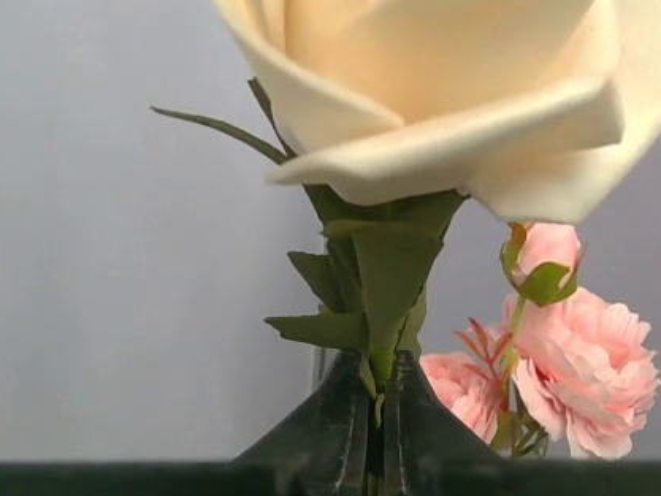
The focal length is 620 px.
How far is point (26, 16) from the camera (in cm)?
32.4
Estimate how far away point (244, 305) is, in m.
0.511
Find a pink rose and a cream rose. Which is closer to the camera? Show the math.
Pink rose: pixel (585, 377), depth ≈ 21.7 cm
Cream rose: pixel (484, 54), depth ≈ 8.2 cm
Comparison: 8.2 < 21.7
Answer: cream rose
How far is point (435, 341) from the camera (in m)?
0.466
